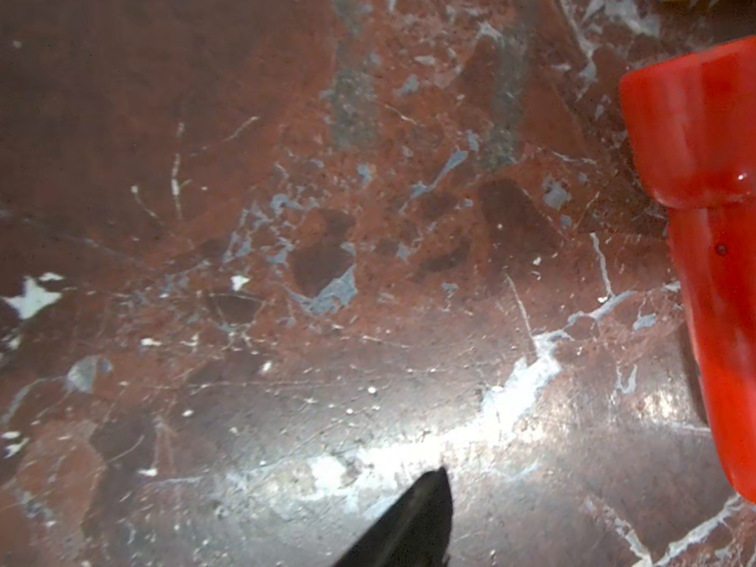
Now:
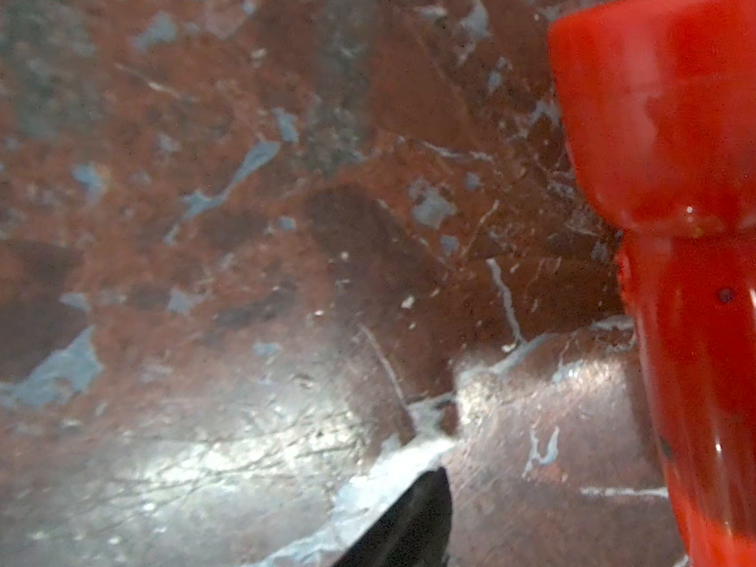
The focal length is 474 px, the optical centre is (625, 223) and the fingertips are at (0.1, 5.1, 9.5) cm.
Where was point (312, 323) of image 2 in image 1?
[477, 271]
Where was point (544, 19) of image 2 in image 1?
[632, 69]
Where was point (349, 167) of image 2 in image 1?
[507, 167]
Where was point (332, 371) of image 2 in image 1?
[486, 306]
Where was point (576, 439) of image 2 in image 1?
[651, 377]
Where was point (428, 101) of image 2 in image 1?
[557, 124]
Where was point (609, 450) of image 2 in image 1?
[676, 390]
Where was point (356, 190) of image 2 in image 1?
[510, 183]
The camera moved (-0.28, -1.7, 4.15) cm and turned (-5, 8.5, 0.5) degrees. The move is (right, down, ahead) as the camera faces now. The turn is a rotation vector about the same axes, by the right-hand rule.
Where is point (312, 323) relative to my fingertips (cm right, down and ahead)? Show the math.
In image 1: (477, 271)
Lens distortion: small
Corrected for the turn = (477, 271) rotated by (5, -8.5, -0.5) degrees = (397, 233)
Parallax in y = 233 - 323 = -90 px
Pixels from centre = 233 - 223 = 10 px
Depth = (focal length · move down - pixels from centre · move ahead) / parallax = (474 · (-1.7) - 10 · 4.15) / (-90) = (-805.8 - 41.5) / (-90) = -847.3 / (-90) = 9.4 cm
Right of the camera = (x - centre x) · depth / focal length = (312 - 625) · 9.4 / 474 = -6.2 cm
Down from the camera = (y - centre y) · depth / focal length = (323 - 223) · 9.4 / 474 = 2.0 cm
From the fingertips = (right, down, depth) - fingertips = (-6.2, 2.0, 9.4) - (0.1, 5.1, 9.5) = (-6.3, -3.1, -0.1) cm
Would the fingertips close on that exact spot? no
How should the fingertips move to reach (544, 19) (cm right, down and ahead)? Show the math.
In image 1: (632, 69)
Lens distortion: small
Corrected for the turn = (632, 69) rotated by (5, -8.5, -0.5) degrees = (559, 20)
Parallax in x = 559 - 544 = 15 px
Pixels from centre = 559 - 625 = -66 px
Depth = (focal length · move right - pixels from centre · move ahead) / parallax = (474 · (-0.28) - (-66) · 4.15) / 15 = (-132.72 - (-273.9)) / 15 = 141.18 / 15 = 9.4 cm
Right of the camera ≈ -1.6 cm
Down from the camera ≈ -3.8 cm
From the fingertips = (right, down, depth) - fingertips = (-1.6, -3.8, 9.4) - (0.1, 5.1, 9.5) = (-1.7, -8.9, -0.1) cm
Would the fingertips close on that exact spot? no
